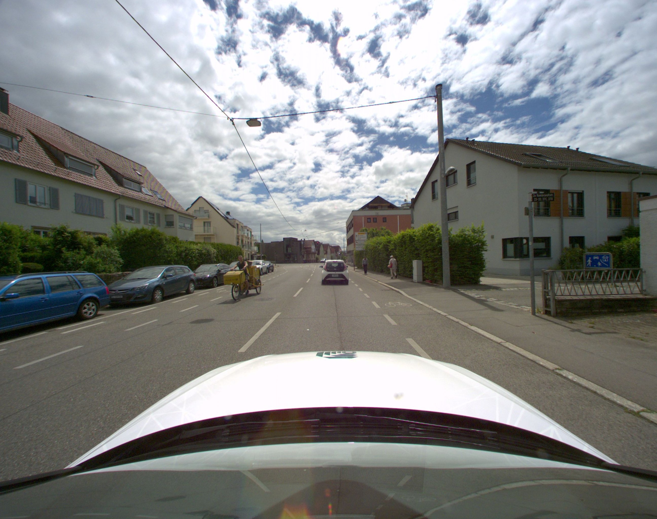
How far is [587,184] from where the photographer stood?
15606 mm

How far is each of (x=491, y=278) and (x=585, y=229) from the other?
7848mm

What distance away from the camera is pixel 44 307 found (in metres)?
6.16

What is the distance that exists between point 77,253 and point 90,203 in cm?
1089

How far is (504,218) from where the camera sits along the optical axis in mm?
15436

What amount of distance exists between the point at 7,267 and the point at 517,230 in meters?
23.1

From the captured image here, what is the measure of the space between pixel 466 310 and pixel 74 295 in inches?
430

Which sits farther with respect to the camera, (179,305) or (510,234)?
(510,234)

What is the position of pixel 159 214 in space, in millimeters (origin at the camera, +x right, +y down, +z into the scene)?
(-19754, -4949, 28028)

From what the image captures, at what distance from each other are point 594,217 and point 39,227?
120 feet

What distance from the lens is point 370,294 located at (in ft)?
34.2

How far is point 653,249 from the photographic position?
18.9 ft

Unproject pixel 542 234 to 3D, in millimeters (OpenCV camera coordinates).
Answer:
(12643, -1429, 14848)

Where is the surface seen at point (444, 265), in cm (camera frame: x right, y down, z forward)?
(504, 33, 1116)

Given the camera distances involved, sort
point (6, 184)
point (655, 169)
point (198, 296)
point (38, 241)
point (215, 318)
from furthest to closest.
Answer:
point (655, 169)
point (6, 184)
point (38, 241)
point (198, 296)
point (215, 318)

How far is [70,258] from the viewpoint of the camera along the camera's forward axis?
12.1m

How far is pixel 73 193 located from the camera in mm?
18724

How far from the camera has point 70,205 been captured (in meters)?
18.5

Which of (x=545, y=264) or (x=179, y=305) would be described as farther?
(x=545, y=264)

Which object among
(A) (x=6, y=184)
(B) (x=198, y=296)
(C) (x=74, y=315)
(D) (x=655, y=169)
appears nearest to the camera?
(C) (x=74, y=315)

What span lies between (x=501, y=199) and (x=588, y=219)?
562cm

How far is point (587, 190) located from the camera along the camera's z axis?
1560cm

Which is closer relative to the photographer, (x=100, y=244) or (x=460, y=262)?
(x=460, y=262)
